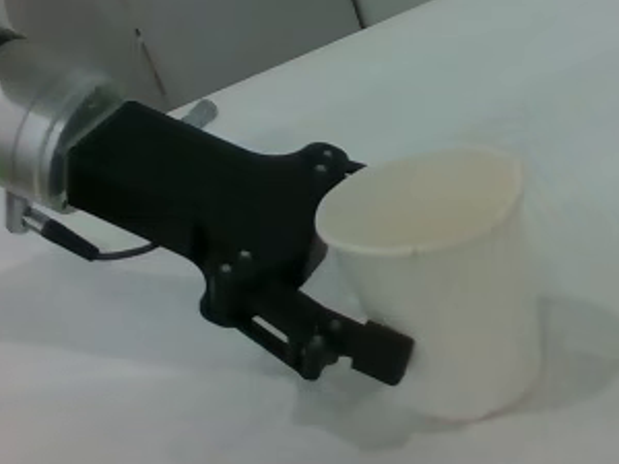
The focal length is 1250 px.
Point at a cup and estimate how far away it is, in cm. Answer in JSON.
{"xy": [436, 244], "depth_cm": 40.9}
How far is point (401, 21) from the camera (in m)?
0.830
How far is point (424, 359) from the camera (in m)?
0.443
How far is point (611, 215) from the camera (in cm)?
54.6
